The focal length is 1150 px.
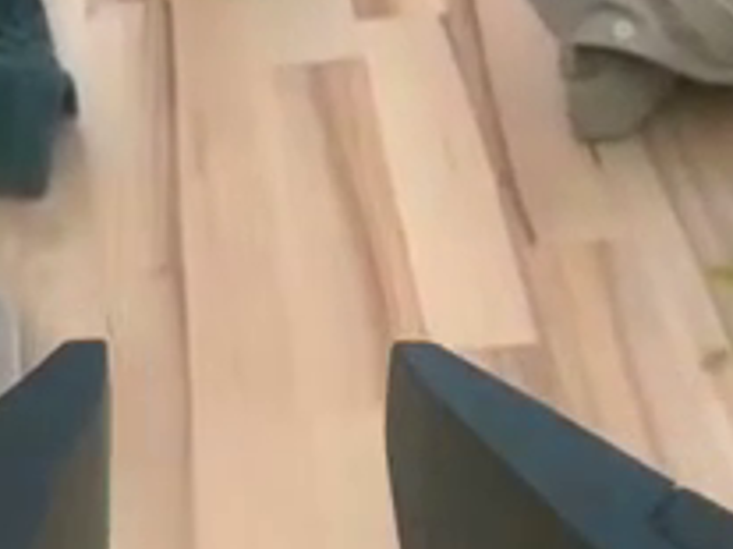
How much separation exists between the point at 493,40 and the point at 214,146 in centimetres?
15.3

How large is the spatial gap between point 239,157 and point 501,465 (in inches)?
17.71

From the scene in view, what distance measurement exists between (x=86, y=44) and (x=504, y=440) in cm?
52.4

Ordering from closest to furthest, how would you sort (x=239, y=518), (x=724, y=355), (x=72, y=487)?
(x=72, y=487), (x=239, y=518), (x=724, y=355)

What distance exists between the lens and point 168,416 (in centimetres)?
43.4

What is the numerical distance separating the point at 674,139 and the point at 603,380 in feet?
0.455

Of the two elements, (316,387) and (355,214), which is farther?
(355,214)

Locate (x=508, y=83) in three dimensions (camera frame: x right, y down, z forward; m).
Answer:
(0.065, -0.091, 0.561)

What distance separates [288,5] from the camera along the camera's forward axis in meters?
0.596

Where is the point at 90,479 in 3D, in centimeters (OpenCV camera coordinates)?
(-2.0, 1.5, 8.2)

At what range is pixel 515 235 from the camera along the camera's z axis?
50.1 centimetres

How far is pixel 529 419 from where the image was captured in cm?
9.1

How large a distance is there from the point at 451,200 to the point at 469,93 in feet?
0.229

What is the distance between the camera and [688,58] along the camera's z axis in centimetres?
50.5

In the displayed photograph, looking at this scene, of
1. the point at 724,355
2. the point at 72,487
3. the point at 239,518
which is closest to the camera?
the point at 72,487

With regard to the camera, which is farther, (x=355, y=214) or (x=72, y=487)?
(x=355, y=214)

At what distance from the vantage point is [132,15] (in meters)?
0.586

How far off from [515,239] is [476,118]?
0.074 metres

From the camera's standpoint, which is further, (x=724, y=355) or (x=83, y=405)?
(x=724, y=355)

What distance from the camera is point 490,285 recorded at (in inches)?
18.96

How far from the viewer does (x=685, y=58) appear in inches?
19.85

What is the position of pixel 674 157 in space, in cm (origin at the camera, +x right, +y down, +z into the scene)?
(13.2, -5.2, 53.3)

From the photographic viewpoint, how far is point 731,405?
453 millimetres
